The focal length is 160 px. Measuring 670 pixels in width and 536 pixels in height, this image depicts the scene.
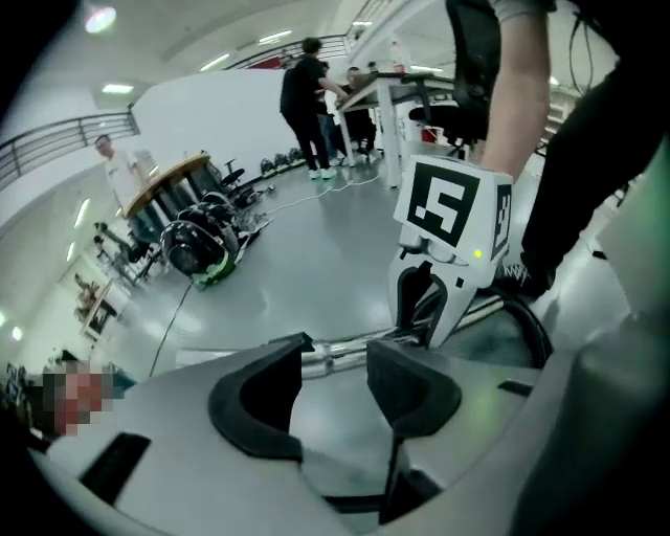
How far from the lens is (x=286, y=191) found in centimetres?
175.7

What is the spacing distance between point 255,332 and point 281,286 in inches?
8.71

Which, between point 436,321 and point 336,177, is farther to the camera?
point 336,177

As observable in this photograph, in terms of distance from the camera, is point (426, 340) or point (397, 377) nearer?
point (397, 377)

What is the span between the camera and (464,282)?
11.5 centimetres

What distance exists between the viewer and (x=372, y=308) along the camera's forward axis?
495mm

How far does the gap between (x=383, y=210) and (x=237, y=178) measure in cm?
322.5

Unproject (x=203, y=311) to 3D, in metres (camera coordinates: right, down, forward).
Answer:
(-0.729, 0.254, 0.711)

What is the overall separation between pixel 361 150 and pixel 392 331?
233.2 centimetres

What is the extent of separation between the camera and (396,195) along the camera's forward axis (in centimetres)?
96.9

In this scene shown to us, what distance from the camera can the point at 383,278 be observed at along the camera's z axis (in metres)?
0.56

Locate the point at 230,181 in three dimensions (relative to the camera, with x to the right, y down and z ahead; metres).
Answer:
(-2.103, -1.687, 2.630)

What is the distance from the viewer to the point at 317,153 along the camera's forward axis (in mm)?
1637

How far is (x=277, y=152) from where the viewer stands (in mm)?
3029

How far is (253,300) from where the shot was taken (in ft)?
2.18

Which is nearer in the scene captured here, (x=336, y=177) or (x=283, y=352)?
(x=283, y=352)

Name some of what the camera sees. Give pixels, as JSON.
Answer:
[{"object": "black hose", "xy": [531, 319]}, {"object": "wand", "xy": [337, 356]}]

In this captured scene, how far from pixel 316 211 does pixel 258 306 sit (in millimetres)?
752
